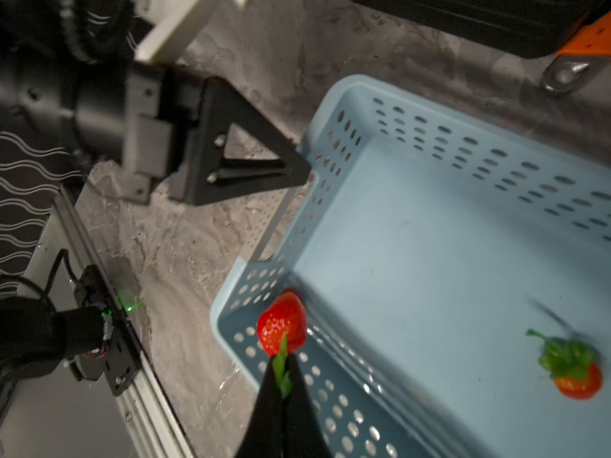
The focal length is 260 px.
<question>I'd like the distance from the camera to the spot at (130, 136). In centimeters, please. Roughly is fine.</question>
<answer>Roughly 12 centimeters from the viewpoint.</answer>
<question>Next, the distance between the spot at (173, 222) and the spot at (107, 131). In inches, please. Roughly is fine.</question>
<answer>I'd say 9 inches.</answer>
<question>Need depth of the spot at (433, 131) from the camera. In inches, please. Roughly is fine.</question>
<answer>Estimated at 7 inches.</answer>
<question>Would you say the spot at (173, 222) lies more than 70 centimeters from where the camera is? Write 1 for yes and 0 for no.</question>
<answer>0</answer>
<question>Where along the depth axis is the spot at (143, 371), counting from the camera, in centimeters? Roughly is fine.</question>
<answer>Around 35 centimeters.</answer>
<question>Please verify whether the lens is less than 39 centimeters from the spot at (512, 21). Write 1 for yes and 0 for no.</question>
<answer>1</answer>
